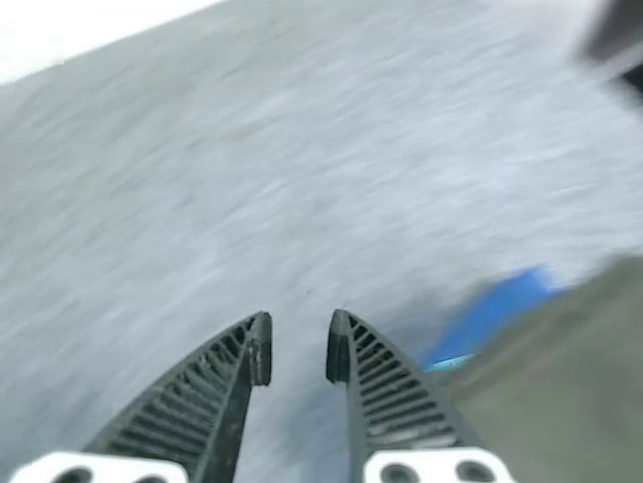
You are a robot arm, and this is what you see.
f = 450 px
pixel (65, 201) distance to camera: 35 cm
pixel (246, 176) distance from lens: 36 cm
the blue shirt at (487, 315) z distance from camera: 31 cm
camera-to-pixel (209, 86) distance: 41 cm
depth to pixel (324, 34): 44 cm
proximity winner pixel (312, 421) vs pixel (461, 20): Pixel (312, 421)
